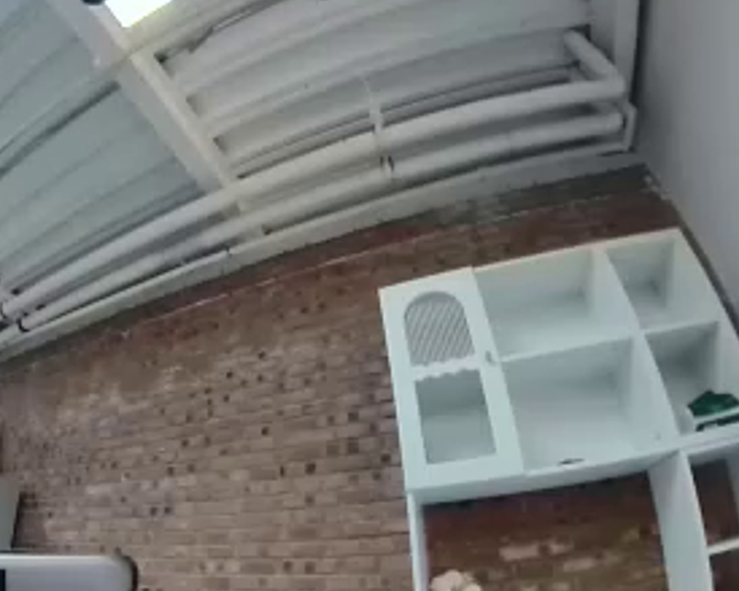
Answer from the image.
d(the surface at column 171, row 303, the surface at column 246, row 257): 52 cm
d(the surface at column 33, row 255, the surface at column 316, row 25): 222 cm
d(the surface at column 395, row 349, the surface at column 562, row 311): 68 cm
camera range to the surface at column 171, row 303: 215 cm
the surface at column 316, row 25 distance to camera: 165 cm
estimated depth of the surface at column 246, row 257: 214 cm
